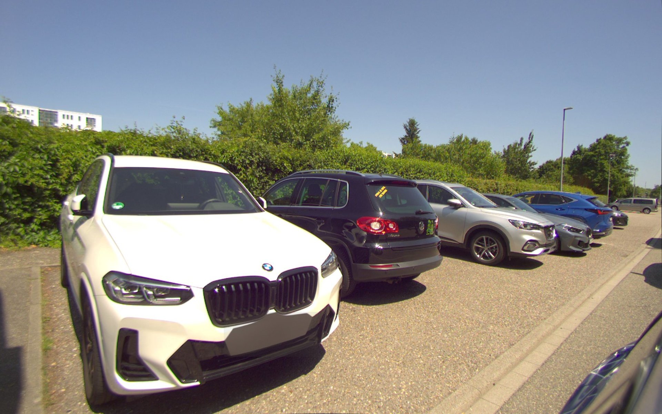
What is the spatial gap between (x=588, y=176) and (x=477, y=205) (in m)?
87.3

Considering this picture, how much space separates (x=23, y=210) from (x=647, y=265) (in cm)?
1290

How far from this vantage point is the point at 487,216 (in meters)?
7.04

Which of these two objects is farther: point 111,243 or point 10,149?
point 10,149

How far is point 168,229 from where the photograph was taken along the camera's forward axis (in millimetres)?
2507

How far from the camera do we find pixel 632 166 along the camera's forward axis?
70.6m

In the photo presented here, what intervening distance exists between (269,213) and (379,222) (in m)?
1.45

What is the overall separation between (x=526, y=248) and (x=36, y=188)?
907cm

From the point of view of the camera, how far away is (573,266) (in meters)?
7.10

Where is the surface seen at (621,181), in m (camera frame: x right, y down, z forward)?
(61.10, -4.33, 70.90)

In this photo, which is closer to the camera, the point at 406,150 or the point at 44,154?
the point at 44,154

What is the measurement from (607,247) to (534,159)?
76.3 ft

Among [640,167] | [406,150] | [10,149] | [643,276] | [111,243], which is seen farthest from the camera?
[640,167]

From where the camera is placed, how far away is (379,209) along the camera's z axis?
13.9 ft

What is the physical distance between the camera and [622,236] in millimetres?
13391

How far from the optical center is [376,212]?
4229 millimetres

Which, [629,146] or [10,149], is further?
[629,146]

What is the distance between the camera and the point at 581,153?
248 ft

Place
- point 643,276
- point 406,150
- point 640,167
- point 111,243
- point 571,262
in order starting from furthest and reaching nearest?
point 640,167 > point 406,150 > point 571,262 > point 643,276 > point 111,243

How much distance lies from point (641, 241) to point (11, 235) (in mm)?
17997

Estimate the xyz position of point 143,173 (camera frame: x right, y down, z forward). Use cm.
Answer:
(-198, -31, 370)

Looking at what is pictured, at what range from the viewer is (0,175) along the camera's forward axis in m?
5.87

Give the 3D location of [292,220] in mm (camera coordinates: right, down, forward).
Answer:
(-334, 167, 3402)
